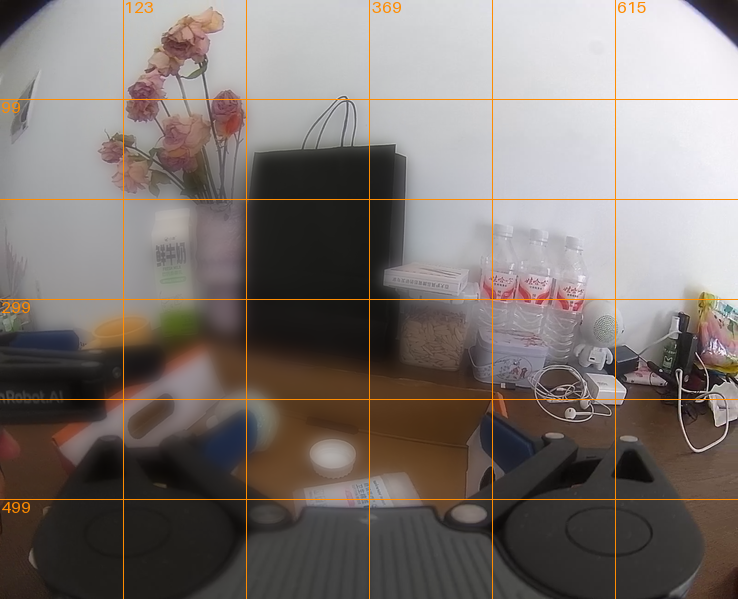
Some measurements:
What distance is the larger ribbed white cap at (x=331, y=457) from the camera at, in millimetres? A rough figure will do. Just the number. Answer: 294
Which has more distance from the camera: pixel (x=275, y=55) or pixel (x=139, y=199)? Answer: pixel (x=139, y=199)
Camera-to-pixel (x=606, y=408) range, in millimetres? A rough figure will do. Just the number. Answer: 408
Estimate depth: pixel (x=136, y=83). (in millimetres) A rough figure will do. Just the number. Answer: 331
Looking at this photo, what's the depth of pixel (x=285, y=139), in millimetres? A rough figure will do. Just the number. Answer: 578
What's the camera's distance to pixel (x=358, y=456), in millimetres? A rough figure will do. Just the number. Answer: 320
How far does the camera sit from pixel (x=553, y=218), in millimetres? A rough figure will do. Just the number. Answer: 506
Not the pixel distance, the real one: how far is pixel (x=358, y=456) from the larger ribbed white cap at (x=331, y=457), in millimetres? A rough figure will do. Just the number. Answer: 36
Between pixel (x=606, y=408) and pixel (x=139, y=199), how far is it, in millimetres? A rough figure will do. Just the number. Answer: 1107
